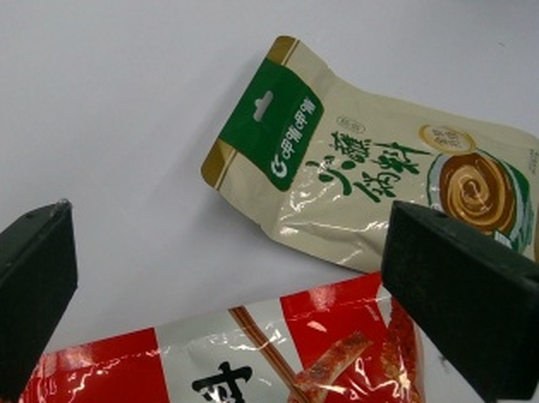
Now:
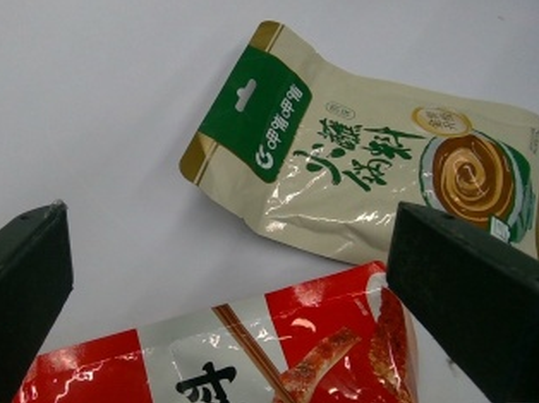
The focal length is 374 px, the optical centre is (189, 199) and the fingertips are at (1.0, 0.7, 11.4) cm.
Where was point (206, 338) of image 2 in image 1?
[222, 339]
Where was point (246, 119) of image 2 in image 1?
[263, 128]
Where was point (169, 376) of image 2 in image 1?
[185, 374]
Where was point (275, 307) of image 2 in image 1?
[289, 311]
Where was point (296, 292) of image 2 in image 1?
[310, 296]
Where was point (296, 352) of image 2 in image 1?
[310, 354]
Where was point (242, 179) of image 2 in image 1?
[259, 186]
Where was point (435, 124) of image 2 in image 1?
[441, 141]
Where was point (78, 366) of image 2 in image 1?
[95, 362]
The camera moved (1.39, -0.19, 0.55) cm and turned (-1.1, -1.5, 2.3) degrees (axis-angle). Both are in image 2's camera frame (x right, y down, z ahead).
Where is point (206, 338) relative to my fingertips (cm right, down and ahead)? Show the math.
In image 1: (222, 339)
Lens distortion: small
Corrected for the turn = (222, 339) rotated by (1.1, 1.5, -2.3) degrees = (237, 330)
Disparity in x = 237 - 206 = 31 px
Pixels from centre = 237 - 189 = 48 px
Depth = (focal length * move right - pixels from centre * move ahead) / disparity = (374 * 1.39 - 48 * 0.55) / 31 = (519.86 - 26.4) / 31 = 493.46 / 31 = 15.9 cm
Right of the camera = (x - centre x) * depth / focal length = (206 - 189) * 15.9 / 374 = 0.7 cm
Down from the camera = (y - centre y) * depth / focal length = (338 - 199) * 15.9 / 374 = 5.9 cm
Offset = (right, down, depth) - fingertips = (0.7, 5.9, 15.9) - (1.0, 0.7, 11.4) = (-0.3, 5.2, 4.5) cm
Between the fingers? no
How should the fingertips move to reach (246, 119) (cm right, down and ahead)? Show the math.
In image 1: (263, 128)
Lens distortion: small
Corrected for the turn = (263, 128) rotated by (1.1, 1.5, -2.3) degrees = (270, 117)
Disparity in x = 270 - 246 = 24 px
Pixels from centre = 270 - 189 = 81 px
Depth = (focal length * move right - pixels from centre * move ahead) / disparity = (374 * 1.39 - 81 * 0.55) / 24 = (519.86 - 44.55) / 24 = 475.31 / 24 = 19.8 cm
Right of the camera = (x - centre x) * depth / focal length = (246 - 189) * 19.8 / 374 = 3.0 cm
Down from the camera = (y - centre y) * depth / focal length = (119 - 199) * 19.8 / 374 = -4.2 cm
Offset = (right, down, depth) - fingertips = (3.0, -4.2, 19.8) - (1.0, 0.7, 11.4) = (2.0, -4.9, 8.4) cm
Between the fingers? no
